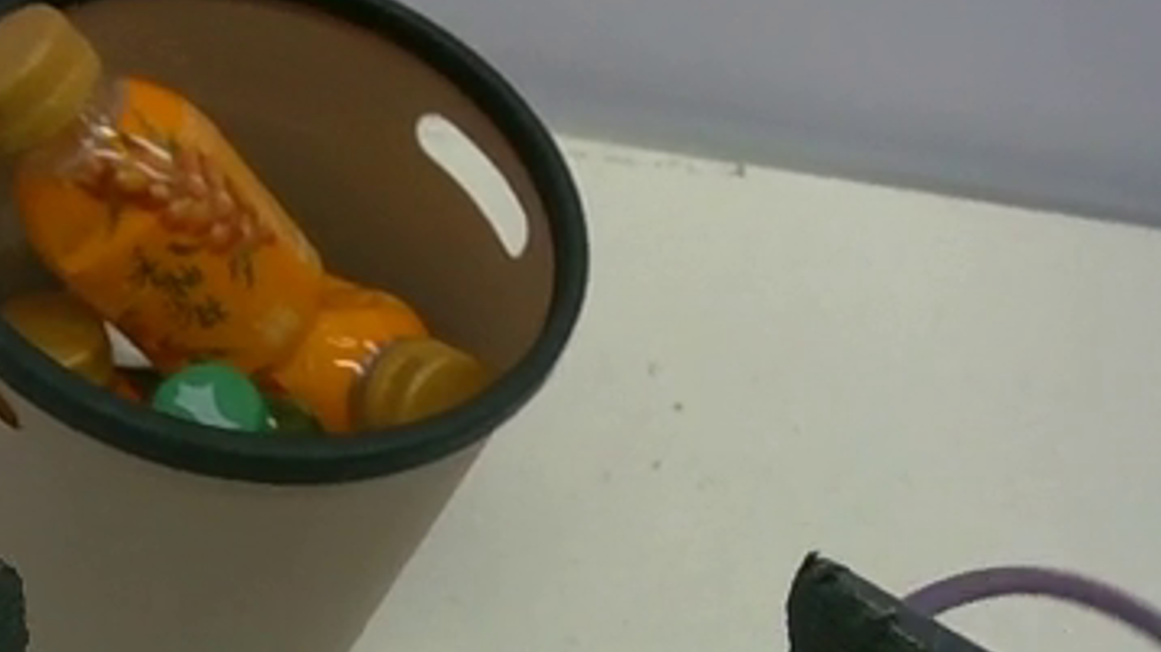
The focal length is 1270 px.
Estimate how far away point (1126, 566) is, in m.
0.719
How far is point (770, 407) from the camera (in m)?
0.712
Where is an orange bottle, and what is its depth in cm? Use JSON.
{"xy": [150, 215], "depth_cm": 35.3}
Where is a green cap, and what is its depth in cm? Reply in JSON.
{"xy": [215, 394], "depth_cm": 32.1}
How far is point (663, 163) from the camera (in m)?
0.811
